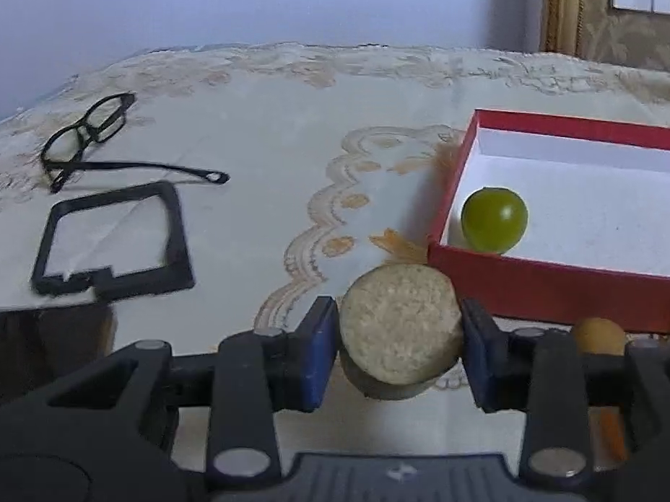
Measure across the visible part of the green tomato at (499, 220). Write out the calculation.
Actual span ≈ 3.4 cm
Edges: (460, 220), (527, 220)
Apparent span = 527 - 460 = 67 px
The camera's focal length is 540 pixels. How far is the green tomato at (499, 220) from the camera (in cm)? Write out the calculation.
Depth = focal length * actual span / apparent span = 540 * 3.4 / 67 = 27.4 cm
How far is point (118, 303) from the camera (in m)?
0.24
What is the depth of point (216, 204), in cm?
32.7
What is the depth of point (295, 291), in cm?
25.2
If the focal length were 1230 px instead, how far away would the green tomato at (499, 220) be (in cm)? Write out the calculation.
Depth = focal length * actual span / apparent span = 1230 * 3.4 / 67 = 62.4 cm
